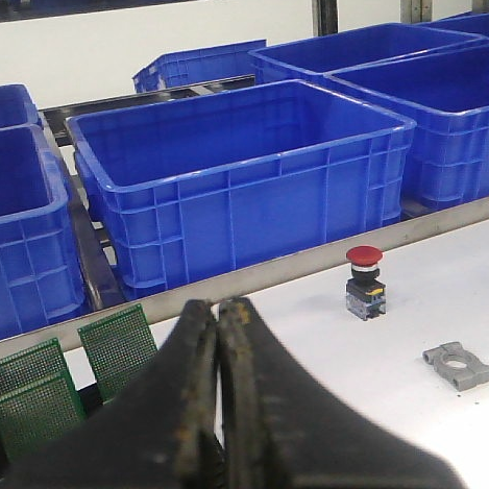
- 10 centimeters of clearance, enough for the grey metal clamp block at pixel [465, 376]?
- Yes.
- Can you tell how far the grey metal clamp block at pixel [465, 376] is from the camera in cm?
- 46.4 centimeters.
